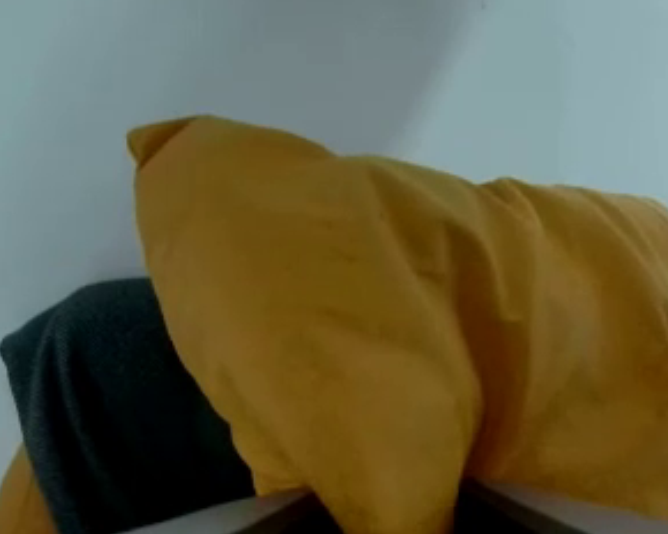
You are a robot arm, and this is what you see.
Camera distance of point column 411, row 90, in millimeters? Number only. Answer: 282
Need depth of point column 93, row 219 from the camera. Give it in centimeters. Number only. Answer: 22.4
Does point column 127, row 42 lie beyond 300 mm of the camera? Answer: No.
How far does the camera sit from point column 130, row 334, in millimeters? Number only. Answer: 210
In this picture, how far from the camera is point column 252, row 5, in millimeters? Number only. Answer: 226
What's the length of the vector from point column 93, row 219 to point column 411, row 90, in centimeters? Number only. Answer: 26.4
